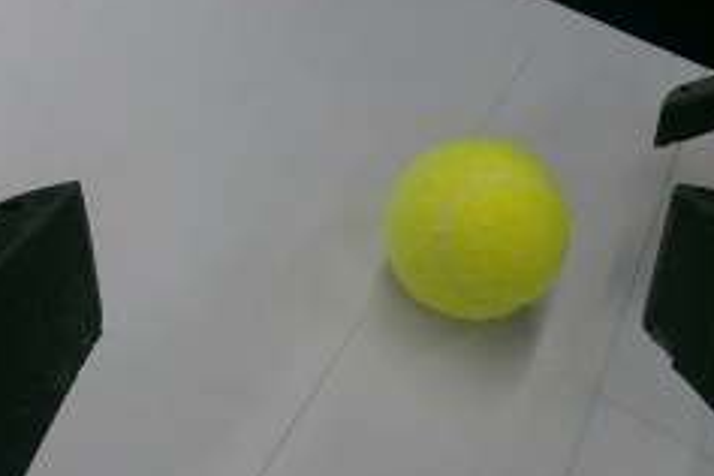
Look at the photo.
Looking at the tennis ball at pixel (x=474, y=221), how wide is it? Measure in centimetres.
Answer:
6.3 centimetres
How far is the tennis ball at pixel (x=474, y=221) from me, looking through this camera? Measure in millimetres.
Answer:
215 millimetres
